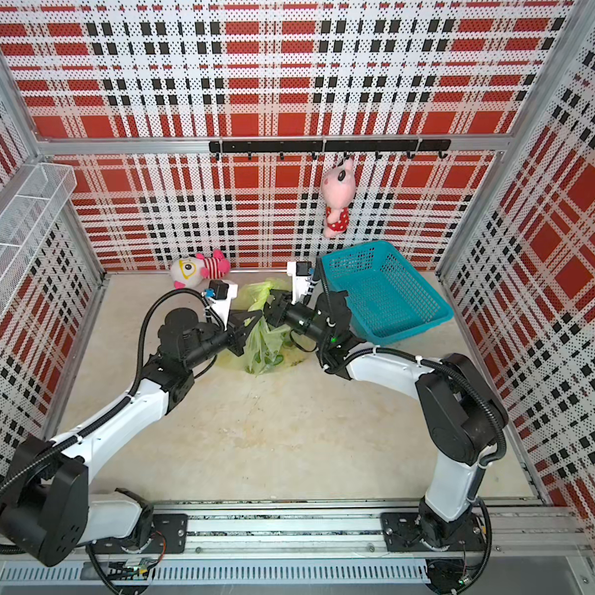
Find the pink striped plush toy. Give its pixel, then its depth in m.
(214, 268), 1.166 m
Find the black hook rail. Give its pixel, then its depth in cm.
(408, 147), 89.4 cm
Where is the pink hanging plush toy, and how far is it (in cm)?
(337, 185), 92.1 cm
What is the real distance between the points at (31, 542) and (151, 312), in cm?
38.6
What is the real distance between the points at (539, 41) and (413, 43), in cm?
26.4
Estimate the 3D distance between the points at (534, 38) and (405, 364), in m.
0.76
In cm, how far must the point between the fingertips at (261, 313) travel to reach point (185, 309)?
19.0
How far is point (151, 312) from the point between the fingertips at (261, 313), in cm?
22.3
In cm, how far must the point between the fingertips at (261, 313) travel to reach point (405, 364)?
30.5
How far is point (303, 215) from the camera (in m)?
1.13
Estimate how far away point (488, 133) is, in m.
0.88
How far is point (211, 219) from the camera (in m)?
1.13
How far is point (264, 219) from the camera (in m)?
1.14
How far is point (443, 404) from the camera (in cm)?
49.3
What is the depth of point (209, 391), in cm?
96.3
